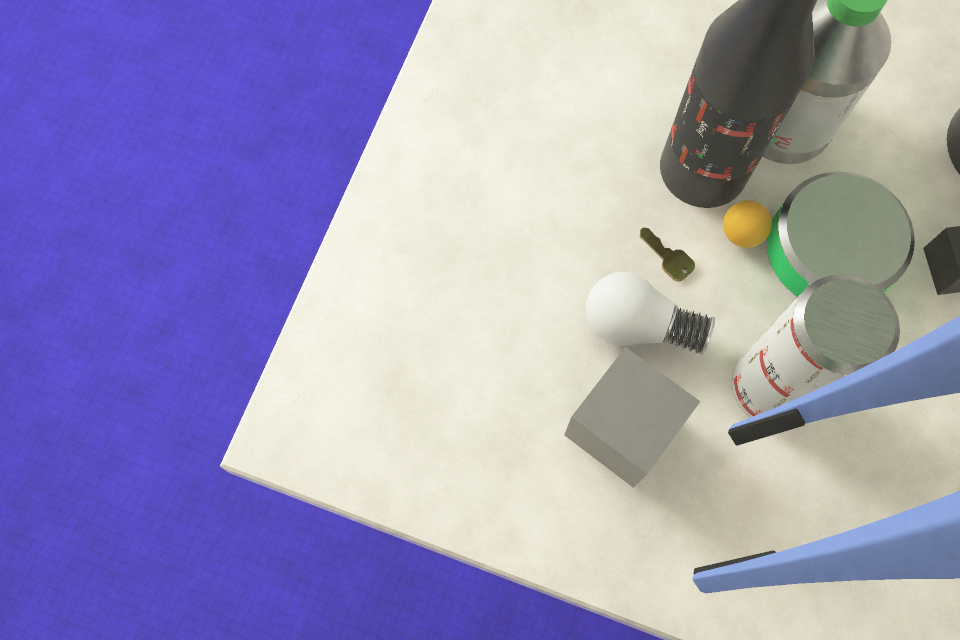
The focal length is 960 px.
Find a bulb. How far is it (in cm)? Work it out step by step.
Pixel: (643, 315)
Edge pixels: (588, 297), (710, 338)
Size in pixels = √((710 - 588)² + (338 - 297)²) = 129 px
Actual size ≈ 7.8 cm
Distance from the camera = focal length × actual size / size in pixels = 960 × 7.8 / 129 = 58.0 cm
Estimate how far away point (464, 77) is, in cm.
67.8
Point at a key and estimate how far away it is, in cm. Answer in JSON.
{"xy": [669, 256], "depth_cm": 63.1}
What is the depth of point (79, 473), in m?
1.45
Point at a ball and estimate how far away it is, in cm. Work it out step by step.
Pixel: (747, 224)
Edge pixels: (726, 213), (768, 234)
Size in pixels = √((768 - 726)² + (234 - 213)²) = 47 px
Actual size ≈ 2.9 cm
Distance from the camera = focal length × actual size / size in pixels = 960 × 2.9 / 47 = 59.2 cm
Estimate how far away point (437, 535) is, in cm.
58.0
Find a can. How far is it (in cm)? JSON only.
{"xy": [816, 343], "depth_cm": 47.6}
